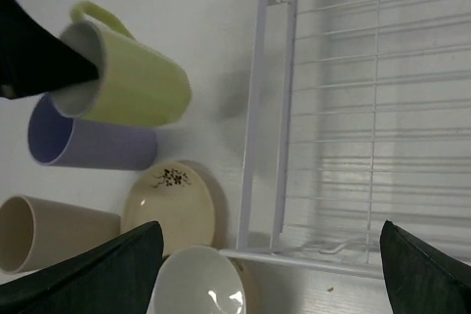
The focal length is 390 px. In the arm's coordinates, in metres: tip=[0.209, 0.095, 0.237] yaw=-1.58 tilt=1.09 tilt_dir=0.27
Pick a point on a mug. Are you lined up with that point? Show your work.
Mug: at (142, 90)
Spot straight below the gripper: (399, 235)
Error right in the picture: about -0.182 m
Error up in the picture: about 0.123 m
Picture right, in the arm's axes = (cos(yaw), sin(yaw)) = (cos(-1.58), sin(-1.58)) = (-0.009, -1.000)
Picture up, in the arm's axes = (-sin(yaw), cos(yaw)) = (1.000, -0.009)
Move = error right * picture right + error up * picture up = -0.182 * (-0.009, -1.000) + 0.123 * (1.000, -0.009) = (0.125, 0.181) m
Goal = tip + move = (0.209, 0.095) + (0.125, 0.181) = (0.334, 0.276) m
Length of the move = sqrt(0.125^2 + 0.181^2) = 0.220 m
Lined up (within 0.02 m)? 0.220 >= 0.02, so no
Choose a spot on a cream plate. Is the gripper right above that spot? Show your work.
Cream plate: at (170, 195)
Spot straight below the gripper: (399, 235)
Error right in the picture: about -0.279 m
Error up in the picture: about 0.051 m
Picture right, in the arm's axes = (cos(yaw), sin(yaw)) = (cos(-1.58), sin(-1.58)) = (-0.009, -1.000)
Picture up, in the arm's axes = (-sin(yaw), cos(yaw)) = (1.000, -0.009)
Move = error right * picture right + error up * picture up = -0.279 * (-0.009, -1.000) + 0.051 * (1.000, -0.009) = (0.054, 0.279) m
Goal = tip + move = (0.209, 0.095) + (0.054, 0.279) = (0.263, 0.374) m
Length of the move = sqrt(0.054^2 + 0.279^2) = 0.284 m
Lined up (within 0.02 m)? 0.284 >= 0.02, so no
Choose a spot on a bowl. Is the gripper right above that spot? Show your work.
Bowl: at (204, 291)
Spot straight below the gripper: (399, 235)
Error right in the picture: about -0.219 m
Error up in the picture: about -0.063 m
Picture right, in the arm's axes = (cos(yaw), sin(yaw)) = (cos(-1.58), sin(-1.58)) = (-0.009, -1.000)
Picture up, in the arm's axes = (-sin(yaw), cos(yaw)) = (1.000, -0.009)
Move = error right * picture right + error up * picture up = -0.219 * (-0.009, -1.000) + (-0.063) * (1.000, -0.009) = (-0.061, 0.220) m
Goal = tip + move = (0.209, 0.095) + (-0.061, 0.220) = (0.148, 0.315) m
Length of the move = sqrt((-0.061)^2 + 0.220^2) = 0.228 m
Lined up (within 0.02 m)? 0.228 >= 0.02, so no
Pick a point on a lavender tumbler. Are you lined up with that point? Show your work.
Lavender tumbler: at (81, 139)
Spot straight below the gripper: (399, 235)
Error right in the picture: about -0.296 m
Error up in the picture: about 0.099 m
Picture right, in the arm's axes = (cos(yaw), sin(yaw)) = (cos(-1.58), sin(-1.58)) = (-0.009, -1.000)
Picture up, in the arm's axes = (-sin(yaw), cos(yaw)) = (1.000, -0.009)
Move = error right * picture right + error up * picture up = -0.296 * (-0.009, -1.000) + 0.099 * (1.000, -0.009) = (0.102, 0.295) m
Goal = tip + move = (0.209, 0.095) + (0.102, 0.295) = (0.311, 0.390) m
Length of the move = sqrt(0.102^2 + 0.295^2) = 0.312 m
Lined up (within 0.02 m)? 0.312 >= 0.02, so no
